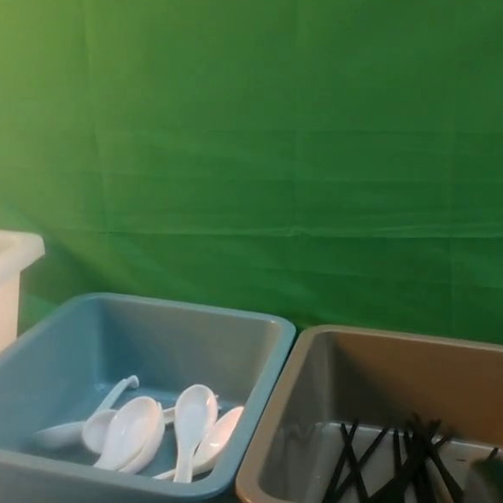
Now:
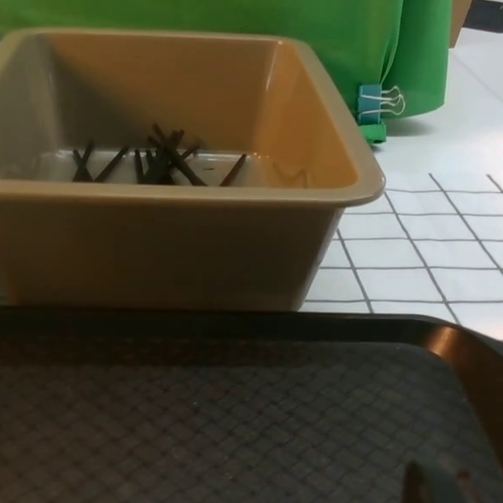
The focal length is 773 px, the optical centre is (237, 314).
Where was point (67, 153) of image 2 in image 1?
[336, 425]
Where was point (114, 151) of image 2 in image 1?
[376, 429]
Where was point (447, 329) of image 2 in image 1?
out of view
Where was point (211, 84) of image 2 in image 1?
[470, 386]
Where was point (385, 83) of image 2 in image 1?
out of view
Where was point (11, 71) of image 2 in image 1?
[305, 372]
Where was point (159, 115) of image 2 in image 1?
[419, 404]
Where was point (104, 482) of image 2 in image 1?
out of view
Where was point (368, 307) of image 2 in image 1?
out of view
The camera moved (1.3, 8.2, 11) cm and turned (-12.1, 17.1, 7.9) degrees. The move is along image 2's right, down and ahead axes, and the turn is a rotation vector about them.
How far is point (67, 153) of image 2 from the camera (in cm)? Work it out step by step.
Same point in image 1: (336, 425)
Lens distortion: small
With the camera's turn undone = (336, 425) rotated by (12.1, -17.1, -7.9) degrees = (106, 262)
Disparity in y = 262 − 153 = 109 px
Pixels from centre = 262 − 314 = -52 px
Depth = (focal length × move down − pixels from centre × move ahead) ÷ disparity = (773 × 8.2 − (-52) × 11) ÷ 109 = (6338.6 − (-572)) ÷ 109 = 6910.6 ÷ 109 = 63.4 cm
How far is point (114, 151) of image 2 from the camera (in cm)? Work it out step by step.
Same point in image 1: (376, 429)
Lens distortion: small
With the camera's turn undone = (376, 429) rotated by (12.1, -17.1, -7.9) degrees = (146, 260)
Disparity in y = 260 − 151 = 109 px
Pixels from centre = 260 − 314 = -54 px
Depth = (focal length × move down − pixels from centre × move ahead) ÷ disparity = (773 × 8.2 − (-54) × 11) ÷ 109 = (6338.6 − (-594)) ÷ 109 = 6932.6 ÷ 109 = 63.6 cm
